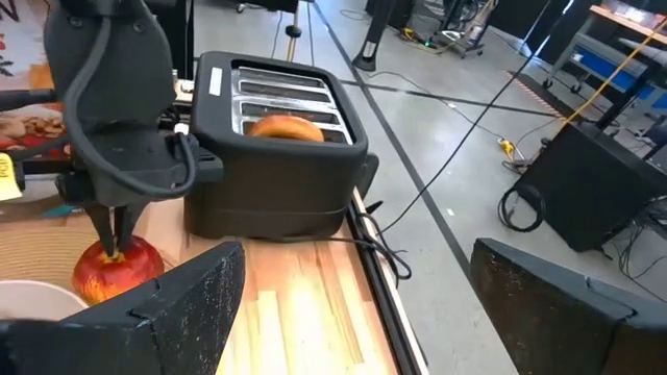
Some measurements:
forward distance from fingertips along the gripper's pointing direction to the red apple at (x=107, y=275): 167 millimeters
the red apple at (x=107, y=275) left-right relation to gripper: Left
